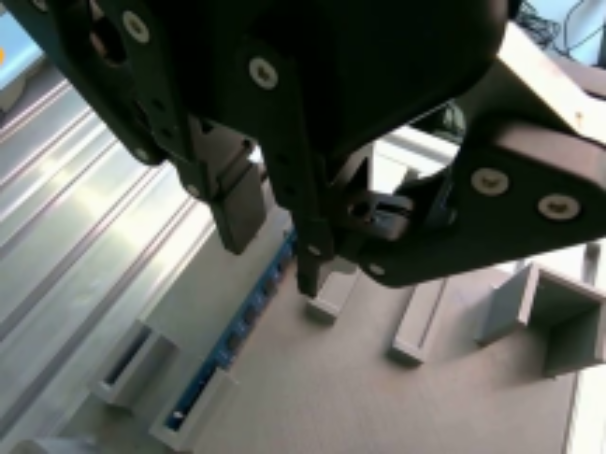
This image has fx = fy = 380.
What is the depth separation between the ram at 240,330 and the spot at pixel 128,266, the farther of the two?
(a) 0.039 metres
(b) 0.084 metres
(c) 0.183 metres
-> a
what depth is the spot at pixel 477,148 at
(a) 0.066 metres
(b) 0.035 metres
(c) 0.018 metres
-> a
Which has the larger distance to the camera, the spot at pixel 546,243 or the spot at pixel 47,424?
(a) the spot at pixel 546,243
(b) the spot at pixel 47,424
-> b
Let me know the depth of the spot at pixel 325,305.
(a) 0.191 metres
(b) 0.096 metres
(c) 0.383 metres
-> a
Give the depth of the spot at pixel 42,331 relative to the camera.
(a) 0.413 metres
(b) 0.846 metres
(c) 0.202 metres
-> c
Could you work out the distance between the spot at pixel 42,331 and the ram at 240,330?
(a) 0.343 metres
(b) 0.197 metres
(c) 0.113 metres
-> c
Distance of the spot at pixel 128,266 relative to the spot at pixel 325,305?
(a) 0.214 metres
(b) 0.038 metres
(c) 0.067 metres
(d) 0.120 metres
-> d
